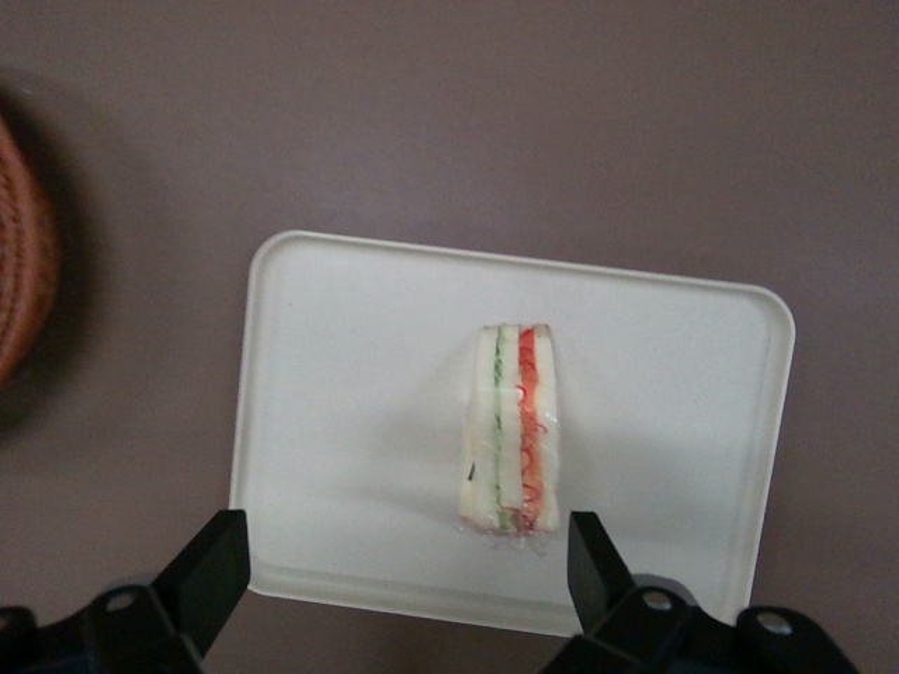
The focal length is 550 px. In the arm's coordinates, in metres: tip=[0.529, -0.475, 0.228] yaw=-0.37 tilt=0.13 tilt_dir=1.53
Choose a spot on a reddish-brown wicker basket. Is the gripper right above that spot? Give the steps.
Reddish-brown wicker basket: pixel (18, 267)
Going straight down, the gripper lands at: (448, 403)
Error right in the picture ≈ -0.266 m
Error up in the picture ≈ 0.096 m
Picture right, in the arm's axes = (cos(yaw), sin(yaw)) = (cos(-0.37), sin(-0.37)) = (0.932, -0.362)
Picture up, in the arm's axes = (-sin(yaw), cos(yaw)) = (0.362, 0.932)
Move = error right × picture right + error up × picture up = -0.266 × (0.932, -0.362) + 0.096 × (0.362, 0.932) = (-0.213, 0.186) m
Target = tip + move = (0.529, -0.475) + (-0.213, 0.186) = (0.316, -0.289) m
Length of the move = √((-0.213)² + 0.186²) = 0.283 m
Lined up (within 0.02 m)? 0.283 ≥ 0.02, so no
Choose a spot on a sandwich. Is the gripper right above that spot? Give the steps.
Sandwich: pixel (512, 430)
Going straight down, the gripper lands at: (448, 403)
Error right in the picture ≈ 0.043 m
Error up in the picture ≈ -0.013 m
Picture right, in the arm's axes = (cos(yaw), sin(yaw)) = (cos(-0.37), sin(-0.37)) = (0.932, -0.362)
Picture up, in the arm's axes = (-sin(yaw), cos(yaw)) = (0.362, 0.932)
Move = error right × picture right + error up × picture up = 0.043 × (0.932, -0.362) + (-0.013) × (0.362, 0.932) = (0.035, -0.028) m
Target = tip + move = (0.529, -0.475) + (0.035, -0.028) = (0.564, -0.503) m
Length of the move = √(0.035² + (-0.028)²) = 0.045 m
Lined up (within 0.02 m)? 0.045 ≥ 0.02, so no
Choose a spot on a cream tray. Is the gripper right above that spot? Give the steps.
Cream tray: pixel (351, 421)
Going straight down, the gripper lands at: (448, 403)
Error right in the picture ≈ -0.069 m
Error up in the picture ≈ -0.013 m
Picture right, in the arm's axes = (cos(yaw), sin(yaw)) = (cos(-0.37), sin(-0.37)) = (0.932, -0.362)
Picture up, in the arm's axes = (-sin(yaw), cos(yaw)) = (0.362, 0.932)
Move = error right × picture right + error up × picture up = -0.069 × (0.932, -0.362) + (-0.013) × (0.362, 0.932) = (-0.069, 0.013) m
Target = tip + move = (0.529, -0.475) + (-0.069, 0.013) = (0.460, -0.462) m
Length of the move = √((-0.069)² + 0.013²) = 0.070 m
Lined up (within 0.02 m)? 0.070 ≥ 0.02, so no
